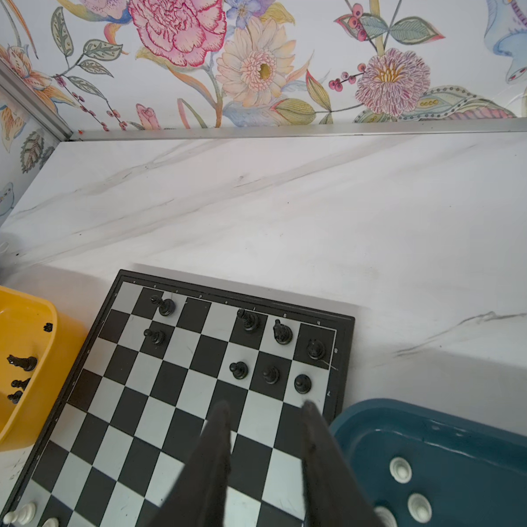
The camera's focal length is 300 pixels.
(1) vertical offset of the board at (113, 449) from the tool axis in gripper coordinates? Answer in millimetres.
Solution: Down: 218 millimetres.
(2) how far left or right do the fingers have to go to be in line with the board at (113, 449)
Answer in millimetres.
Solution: Left: 149 millimetres.
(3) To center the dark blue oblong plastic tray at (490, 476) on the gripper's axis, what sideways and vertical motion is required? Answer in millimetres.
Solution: Right: 173 millimetres, down: 153 millimetres.
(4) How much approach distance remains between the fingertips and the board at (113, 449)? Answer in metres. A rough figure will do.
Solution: 0.12 metres.
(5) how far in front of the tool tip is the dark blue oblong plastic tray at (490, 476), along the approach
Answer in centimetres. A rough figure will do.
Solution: 6 centimetres.
